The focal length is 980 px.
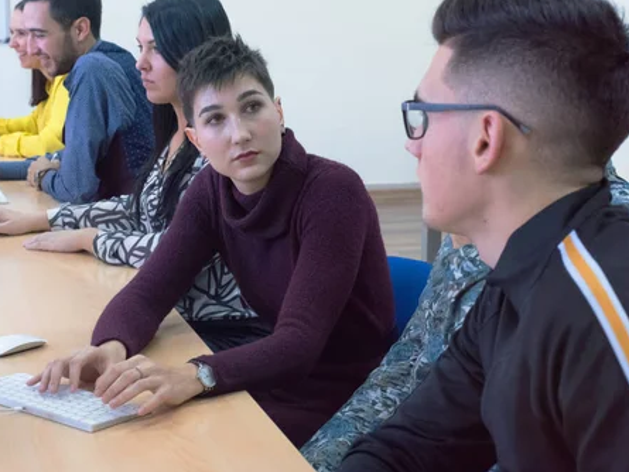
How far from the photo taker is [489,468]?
1.15 m

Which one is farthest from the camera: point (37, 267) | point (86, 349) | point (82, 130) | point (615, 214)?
point (82, 130)

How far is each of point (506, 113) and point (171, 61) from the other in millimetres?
1463

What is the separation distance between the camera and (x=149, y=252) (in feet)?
6.91

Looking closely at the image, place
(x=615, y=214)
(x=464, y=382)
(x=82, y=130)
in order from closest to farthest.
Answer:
(x=615, y=214) < (x=464, y=382) < (x=82, y=130)

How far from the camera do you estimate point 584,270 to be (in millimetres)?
820

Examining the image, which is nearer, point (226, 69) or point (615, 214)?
point (615, 214)

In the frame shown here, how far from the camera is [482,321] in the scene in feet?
3.42

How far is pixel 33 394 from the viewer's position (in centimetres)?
138

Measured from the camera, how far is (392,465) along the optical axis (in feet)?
3.56

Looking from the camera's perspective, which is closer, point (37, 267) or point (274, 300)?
point (274, 300)

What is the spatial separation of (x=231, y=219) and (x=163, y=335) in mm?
245

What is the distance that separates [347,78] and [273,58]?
0.48m

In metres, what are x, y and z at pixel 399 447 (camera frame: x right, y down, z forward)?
(0.10, 0.24, 1.10)

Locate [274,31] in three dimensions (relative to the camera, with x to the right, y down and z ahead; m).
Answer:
(-0.24, -1.22, 5.82)

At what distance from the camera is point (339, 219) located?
165cm

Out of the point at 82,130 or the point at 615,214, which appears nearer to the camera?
the point at 615,214

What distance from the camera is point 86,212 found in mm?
2539

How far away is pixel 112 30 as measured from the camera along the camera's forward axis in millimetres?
5552

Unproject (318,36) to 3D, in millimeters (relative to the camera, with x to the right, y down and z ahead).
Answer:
(26, -1209, 5912)

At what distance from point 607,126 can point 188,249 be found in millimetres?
1043

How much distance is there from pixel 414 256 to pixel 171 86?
2.58m

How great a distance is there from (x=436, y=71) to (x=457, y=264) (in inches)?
18.5
